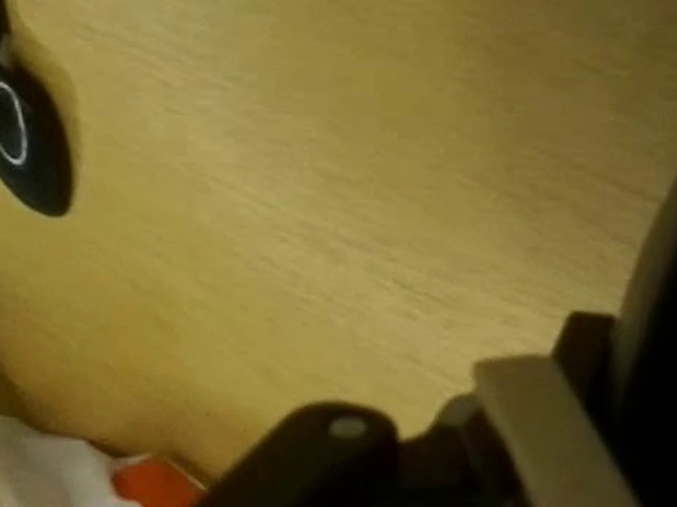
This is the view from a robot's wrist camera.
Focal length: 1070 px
- Estimate the camera's range to the point at (394, 348). Give it in centimeters. Round it.
- 31 cm.
- The point at (484, 154) closer than 40 cm to the lens? Reply YES or NO.
- YES.
- How far away from the viewer does the point at (89, 116) sit, in centimeters? Round it.
- 34 cm.
- At what distance from the camera does the point at (461, 97) appear, in centimeters? Round it.
- 26 cm.
- What is the distance between the point at (461, 97) and the point at (433, 360), measured point to point, in centimeters? Round it.
- 8 cm.
- At what distance from the camera does the point at (120, 164) appear, in centimeters? Round it.
- 34 cm.
- What's the range from the camera to the point at (569, 89), in centimeters? Round it.
- 24 cm.
- What is the Euclidean distance between the point at (120, 164) and the point at (484, 154), in centimeters? Round it.
- 13 cm.
